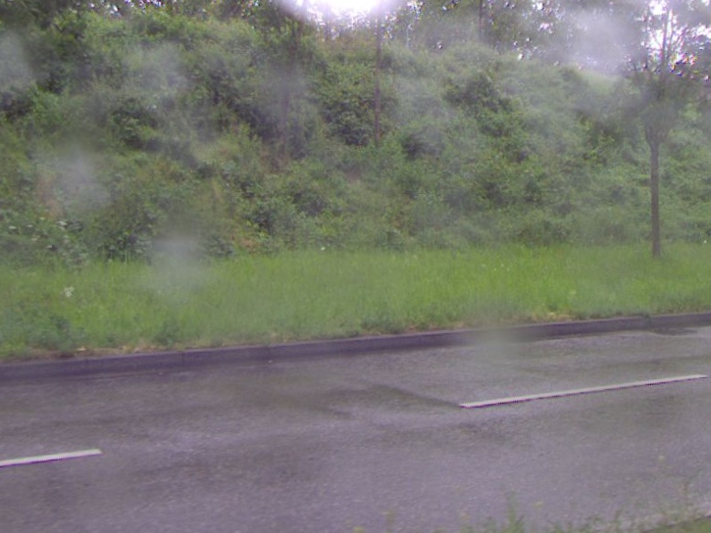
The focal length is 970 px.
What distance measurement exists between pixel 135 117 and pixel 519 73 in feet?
51.0

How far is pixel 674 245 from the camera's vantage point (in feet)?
73.0

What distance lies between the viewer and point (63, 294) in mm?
11501

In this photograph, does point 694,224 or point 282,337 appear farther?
point 694,224

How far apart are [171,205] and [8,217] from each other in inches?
109

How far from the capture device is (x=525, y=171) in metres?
24.1

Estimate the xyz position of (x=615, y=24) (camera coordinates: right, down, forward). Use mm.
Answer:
(5448, -4898, 20376)

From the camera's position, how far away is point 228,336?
34.1 feet

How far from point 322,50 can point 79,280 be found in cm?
1717

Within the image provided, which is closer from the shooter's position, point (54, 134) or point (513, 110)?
point (54, 134)

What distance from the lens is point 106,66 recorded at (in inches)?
869

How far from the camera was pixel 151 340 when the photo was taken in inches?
387

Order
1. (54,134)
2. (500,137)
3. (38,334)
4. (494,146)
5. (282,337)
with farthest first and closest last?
(500,137)
(494,146)
(54,134)
(282,337)
(38,334)

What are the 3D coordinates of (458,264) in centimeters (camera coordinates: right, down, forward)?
(170, -6, 1640)

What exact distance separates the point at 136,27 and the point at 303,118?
18.0 feet

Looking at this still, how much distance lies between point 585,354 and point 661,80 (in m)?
8.94

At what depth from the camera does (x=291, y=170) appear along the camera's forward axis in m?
19.7

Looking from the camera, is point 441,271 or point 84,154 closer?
point 441,271

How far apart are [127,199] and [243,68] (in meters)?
8.53

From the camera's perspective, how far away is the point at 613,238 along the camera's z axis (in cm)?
2196

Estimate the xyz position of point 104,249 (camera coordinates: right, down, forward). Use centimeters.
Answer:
(-415, -27, 1568)

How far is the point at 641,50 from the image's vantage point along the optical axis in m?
19.3

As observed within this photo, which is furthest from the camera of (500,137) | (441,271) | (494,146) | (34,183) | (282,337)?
(500,137)
